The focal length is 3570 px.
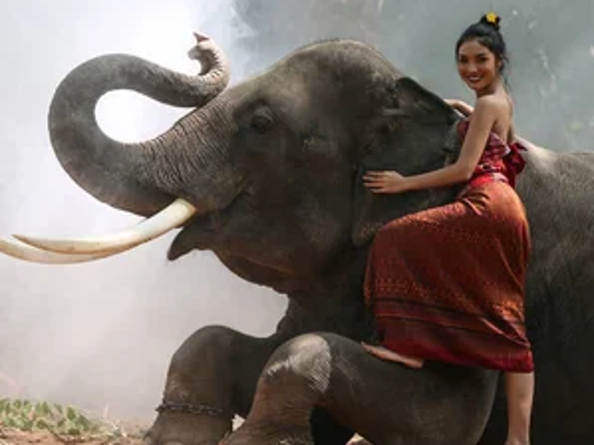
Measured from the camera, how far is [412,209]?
17163 millimetres

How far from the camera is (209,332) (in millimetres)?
17413

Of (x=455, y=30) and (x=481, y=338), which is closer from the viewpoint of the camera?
(x=481, y=338)

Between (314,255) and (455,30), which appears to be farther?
(455,30)

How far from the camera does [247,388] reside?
57.0 ft

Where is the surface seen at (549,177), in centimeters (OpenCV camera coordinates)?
(126, -22, 1783)

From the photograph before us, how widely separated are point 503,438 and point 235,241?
1.62 meters

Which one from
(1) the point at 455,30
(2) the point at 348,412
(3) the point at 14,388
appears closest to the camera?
(2) the point at 348,412

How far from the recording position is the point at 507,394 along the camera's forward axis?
16.5 metres

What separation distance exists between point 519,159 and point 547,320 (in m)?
0.99

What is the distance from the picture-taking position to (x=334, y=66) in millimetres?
17763

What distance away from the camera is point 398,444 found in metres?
16.0

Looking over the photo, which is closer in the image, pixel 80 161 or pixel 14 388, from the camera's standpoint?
pixel 80 161

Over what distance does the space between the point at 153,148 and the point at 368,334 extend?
1.42 metres

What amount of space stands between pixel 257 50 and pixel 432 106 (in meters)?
35.8

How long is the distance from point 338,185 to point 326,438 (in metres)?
1.47

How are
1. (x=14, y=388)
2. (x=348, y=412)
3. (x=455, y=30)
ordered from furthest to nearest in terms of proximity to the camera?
(x=455, y=30), (x=14, y=388), (x=348, y=412)

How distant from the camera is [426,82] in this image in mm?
57421

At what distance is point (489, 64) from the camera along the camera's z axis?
16400mm

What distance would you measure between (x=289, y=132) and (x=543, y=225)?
1.34 metres

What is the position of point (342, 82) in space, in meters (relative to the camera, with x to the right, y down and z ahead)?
(0.23, -0.70, 17.75)

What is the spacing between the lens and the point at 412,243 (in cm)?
1626

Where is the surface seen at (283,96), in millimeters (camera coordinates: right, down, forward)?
(-68, -620, 17537)
